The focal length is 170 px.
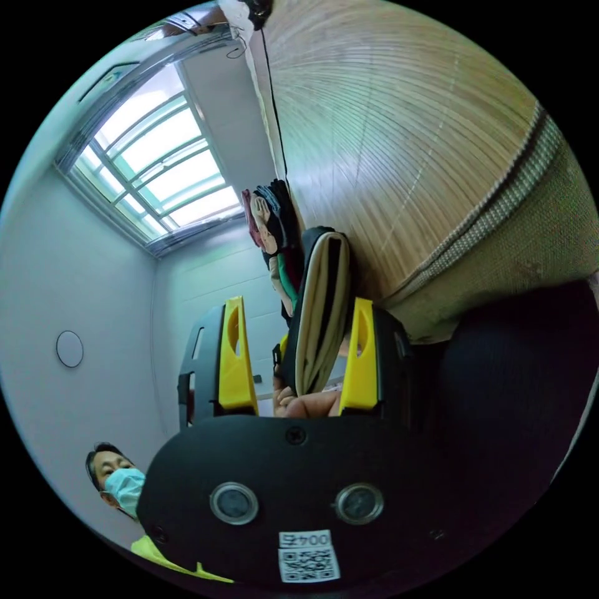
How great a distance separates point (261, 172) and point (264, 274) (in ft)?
4.811

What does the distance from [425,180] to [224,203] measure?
3083 millimetres

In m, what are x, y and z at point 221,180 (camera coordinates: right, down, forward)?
(-1.192, -1.820, 2.016)

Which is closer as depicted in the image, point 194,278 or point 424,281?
point 424,281

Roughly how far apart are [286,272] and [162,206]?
2.732 meters

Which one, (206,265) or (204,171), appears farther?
(206,265)

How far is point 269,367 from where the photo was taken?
6.992ft

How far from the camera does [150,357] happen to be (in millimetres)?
2196

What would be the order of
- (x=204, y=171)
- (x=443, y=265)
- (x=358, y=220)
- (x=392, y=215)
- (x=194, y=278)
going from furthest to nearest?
1. (x=194, y=278)
2. (x=204, y=171)
3. (x=358, y=220)
4. (x=392, y=215)
5. (x=443, y=265)

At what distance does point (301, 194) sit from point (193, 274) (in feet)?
9.005

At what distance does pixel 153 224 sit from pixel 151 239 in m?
0.378

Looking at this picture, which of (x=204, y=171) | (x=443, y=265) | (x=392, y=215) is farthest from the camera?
(x=204, y=171)

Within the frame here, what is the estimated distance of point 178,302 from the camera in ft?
8.061

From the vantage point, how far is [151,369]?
6.961 feet

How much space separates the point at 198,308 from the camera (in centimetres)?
240.6

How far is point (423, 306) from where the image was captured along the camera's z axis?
4.54 inches

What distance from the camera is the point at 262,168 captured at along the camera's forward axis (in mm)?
1926

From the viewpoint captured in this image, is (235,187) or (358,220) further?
(235,187)

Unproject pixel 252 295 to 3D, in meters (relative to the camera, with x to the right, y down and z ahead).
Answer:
(-0.705, -0.133, 2.391)

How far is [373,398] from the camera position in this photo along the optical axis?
0.060 m

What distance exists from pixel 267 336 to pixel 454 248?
2292 millimetres

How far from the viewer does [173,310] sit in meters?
2.434

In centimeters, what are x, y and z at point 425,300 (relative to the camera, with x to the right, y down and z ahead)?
(9.0, -0.3, 10.8)
